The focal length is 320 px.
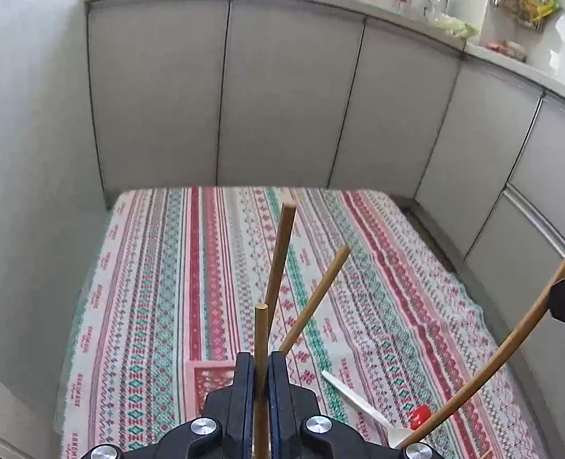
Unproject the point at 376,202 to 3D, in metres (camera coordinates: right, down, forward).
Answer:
(0.210, -0.065, 0.701)

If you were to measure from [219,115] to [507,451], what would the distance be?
1.053m

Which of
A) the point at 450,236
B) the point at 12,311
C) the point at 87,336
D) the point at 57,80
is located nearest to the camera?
the point at 87,336

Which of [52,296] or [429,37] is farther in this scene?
[429,37]

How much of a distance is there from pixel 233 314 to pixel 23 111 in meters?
0.547

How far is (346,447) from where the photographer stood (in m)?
0.064

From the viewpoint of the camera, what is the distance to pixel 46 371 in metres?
0.487

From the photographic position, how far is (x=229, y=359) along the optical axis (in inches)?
13.79

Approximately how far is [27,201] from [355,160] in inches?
40.22

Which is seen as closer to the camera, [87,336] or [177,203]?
[87,336]

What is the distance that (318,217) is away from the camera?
2.017 ft

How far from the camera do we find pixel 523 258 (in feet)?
2.493

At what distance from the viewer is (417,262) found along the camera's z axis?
0.560 m

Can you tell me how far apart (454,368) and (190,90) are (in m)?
0.938

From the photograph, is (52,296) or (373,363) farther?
(52,296)

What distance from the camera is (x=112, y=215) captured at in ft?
1.738

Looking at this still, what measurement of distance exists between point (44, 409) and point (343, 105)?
116.5 centimetres

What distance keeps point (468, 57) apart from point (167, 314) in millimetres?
1227

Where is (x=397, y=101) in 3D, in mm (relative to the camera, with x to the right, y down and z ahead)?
(402, -460, 1025)

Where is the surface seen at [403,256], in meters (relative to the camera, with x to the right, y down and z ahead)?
(0.222, 0.045, 0.563)

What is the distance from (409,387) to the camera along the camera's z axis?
350mm

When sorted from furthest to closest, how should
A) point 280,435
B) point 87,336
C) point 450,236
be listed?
point 450,236 → point 87,336 → point 280,435

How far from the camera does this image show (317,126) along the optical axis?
1040 mm
